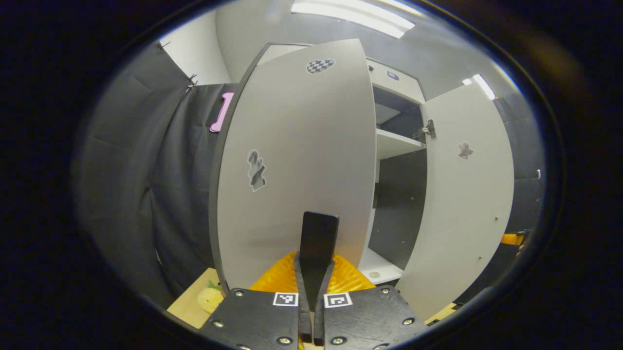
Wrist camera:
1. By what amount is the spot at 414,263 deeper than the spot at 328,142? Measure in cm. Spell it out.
Fifteen centimetres
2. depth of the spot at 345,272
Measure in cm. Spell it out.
Ten centimetres
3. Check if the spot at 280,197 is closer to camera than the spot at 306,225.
No
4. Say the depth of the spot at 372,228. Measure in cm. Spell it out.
Sixty-one centimetres
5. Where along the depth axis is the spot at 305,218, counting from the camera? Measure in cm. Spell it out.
Thirteen centimetres
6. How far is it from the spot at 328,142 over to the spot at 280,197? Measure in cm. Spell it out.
Ten centimetres
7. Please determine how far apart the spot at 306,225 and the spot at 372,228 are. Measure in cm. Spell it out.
Fifty-nine centimetres
